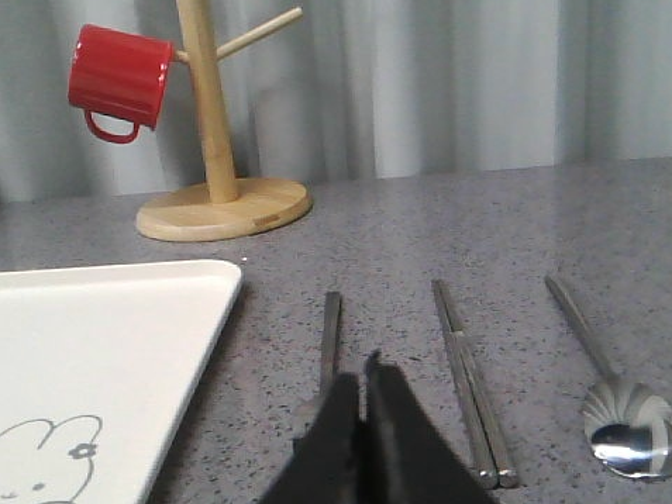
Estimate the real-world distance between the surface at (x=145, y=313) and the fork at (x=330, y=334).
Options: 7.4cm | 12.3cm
12.3cm

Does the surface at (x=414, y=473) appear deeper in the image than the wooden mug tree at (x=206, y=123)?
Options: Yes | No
No

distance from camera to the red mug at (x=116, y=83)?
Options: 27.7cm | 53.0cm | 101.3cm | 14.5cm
53.0cm

